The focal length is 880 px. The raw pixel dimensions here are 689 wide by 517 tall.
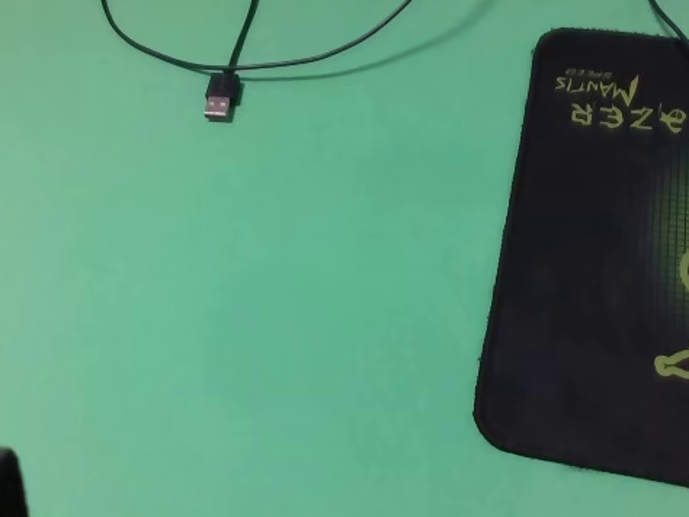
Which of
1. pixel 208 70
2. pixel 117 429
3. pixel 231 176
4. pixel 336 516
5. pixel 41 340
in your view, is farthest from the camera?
pixel 208 70

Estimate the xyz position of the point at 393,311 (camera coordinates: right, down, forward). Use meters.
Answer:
(0.022, 0.024, 0.398)

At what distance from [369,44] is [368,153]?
0.253 feet

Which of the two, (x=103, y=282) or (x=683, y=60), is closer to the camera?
(x=103, y=282)

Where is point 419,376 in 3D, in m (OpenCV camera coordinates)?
(0.032, 0.051, 0.379)

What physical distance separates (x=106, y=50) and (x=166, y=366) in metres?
0.20

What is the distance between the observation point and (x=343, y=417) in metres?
0.37

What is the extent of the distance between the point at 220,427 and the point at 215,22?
0.25m

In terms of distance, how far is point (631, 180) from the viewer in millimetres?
428

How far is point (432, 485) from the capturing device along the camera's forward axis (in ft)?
1.16

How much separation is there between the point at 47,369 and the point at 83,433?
0.122ft

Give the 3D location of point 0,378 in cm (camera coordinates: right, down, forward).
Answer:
(-15.1, 5.3, 39.2)

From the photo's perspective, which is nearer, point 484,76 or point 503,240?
point 503,240

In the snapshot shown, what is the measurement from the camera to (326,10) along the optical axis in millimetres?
508

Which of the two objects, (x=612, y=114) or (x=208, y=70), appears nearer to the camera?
(x=612, y=114)

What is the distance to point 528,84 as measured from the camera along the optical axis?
470mm

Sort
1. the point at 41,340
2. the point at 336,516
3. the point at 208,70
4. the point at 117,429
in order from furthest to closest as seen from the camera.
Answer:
the point at 208,70 → the point at 41,340 → the point at 117,429 → the point at 336,516

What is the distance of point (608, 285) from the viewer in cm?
39.5

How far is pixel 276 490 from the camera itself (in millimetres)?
355

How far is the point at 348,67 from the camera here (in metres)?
0.48

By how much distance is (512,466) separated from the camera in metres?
0.35

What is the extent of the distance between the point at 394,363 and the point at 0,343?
0.585 ft

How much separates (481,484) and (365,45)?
0.26 meters
